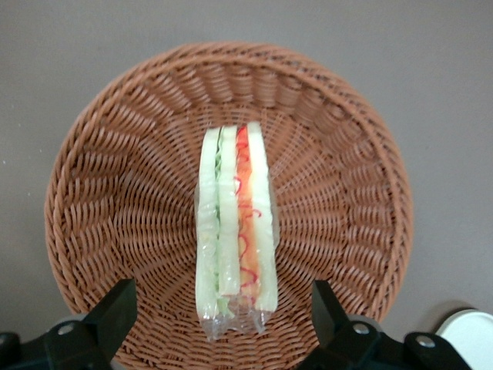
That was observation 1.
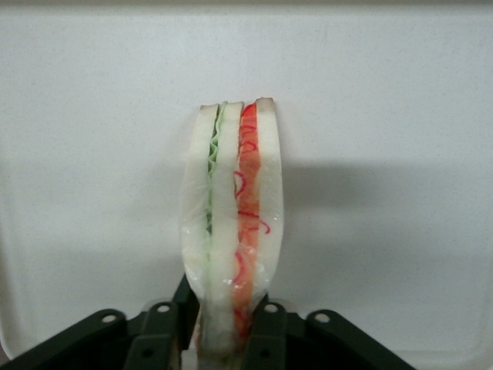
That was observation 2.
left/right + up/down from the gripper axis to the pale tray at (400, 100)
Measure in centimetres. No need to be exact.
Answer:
11 centimeters to the right; 10 centimeters up
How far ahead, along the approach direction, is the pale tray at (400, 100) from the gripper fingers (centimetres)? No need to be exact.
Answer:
4 centimeters
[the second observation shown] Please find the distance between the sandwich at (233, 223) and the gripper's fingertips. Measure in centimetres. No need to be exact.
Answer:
5 centimeters
